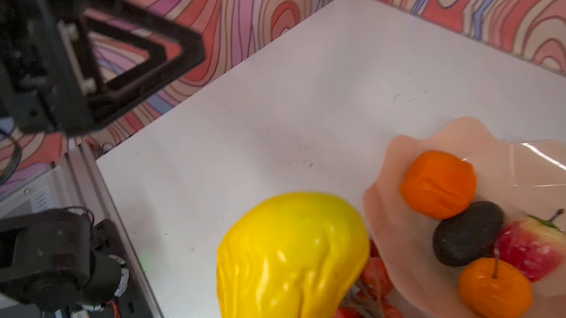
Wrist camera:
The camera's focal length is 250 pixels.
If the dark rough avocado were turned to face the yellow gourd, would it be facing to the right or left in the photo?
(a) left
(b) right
a
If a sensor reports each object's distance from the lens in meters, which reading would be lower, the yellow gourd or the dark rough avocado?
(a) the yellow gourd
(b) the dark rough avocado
a
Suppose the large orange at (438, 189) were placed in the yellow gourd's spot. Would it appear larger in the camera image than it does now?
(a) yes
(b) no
a
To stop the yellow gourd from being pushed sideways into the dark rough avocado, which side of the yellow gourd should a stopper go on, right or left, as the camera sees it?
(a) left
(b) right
b
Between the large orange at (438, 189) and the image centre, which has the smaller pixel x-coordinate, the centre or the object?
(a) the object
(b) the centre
b
